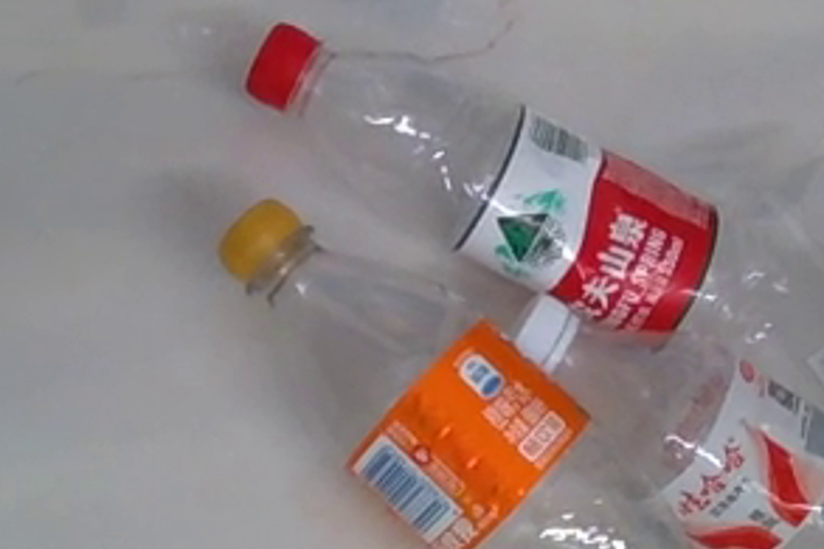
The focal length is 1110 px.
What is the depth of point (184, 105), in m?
0.45
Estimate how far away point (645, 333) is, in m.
0.41
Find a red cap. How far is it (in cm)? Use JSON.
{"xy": [277, 71], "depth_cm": 42.2}
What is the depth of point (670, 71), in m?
0.55
